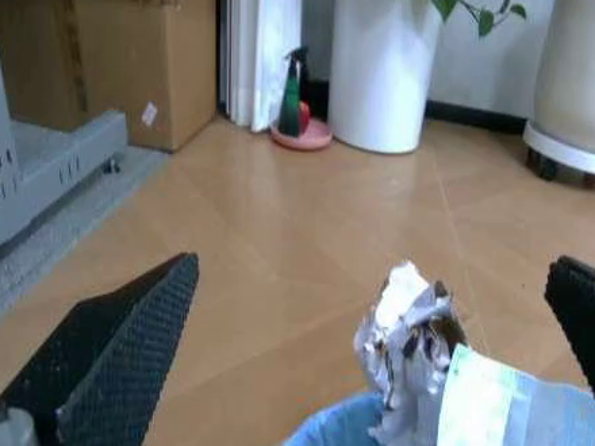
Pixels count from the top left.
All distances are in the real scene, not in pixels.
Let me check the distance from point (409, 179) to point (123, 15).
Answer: About 0.86 m, straight-line.
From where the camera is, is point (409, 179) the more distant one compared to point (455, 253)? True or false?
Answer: true
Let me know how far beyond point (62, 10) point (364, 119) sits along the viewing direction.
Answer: My estimate is 0.25 m.
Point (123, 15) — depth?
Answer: Its depth is about 1.21 m.
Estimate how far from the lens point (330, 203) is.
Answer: The depth is 1.17 m.
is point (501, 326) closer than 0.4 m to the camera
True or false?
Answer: false
